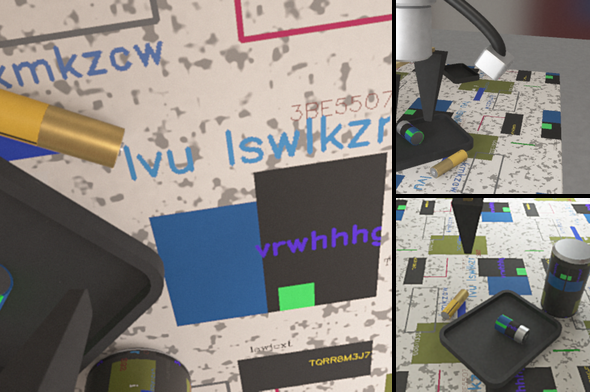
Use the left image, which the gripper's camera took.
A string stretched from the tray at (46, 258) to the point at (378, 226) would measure 17.5 centimeters.
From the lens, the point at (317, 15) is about 18.2 centimeters away.
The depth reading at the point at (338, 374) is 30.6 centimeters.
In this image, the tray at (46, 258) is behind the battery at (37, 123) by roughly 5.4 centimeters.
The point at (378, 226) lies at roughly 24.0 centimeters from the camera.
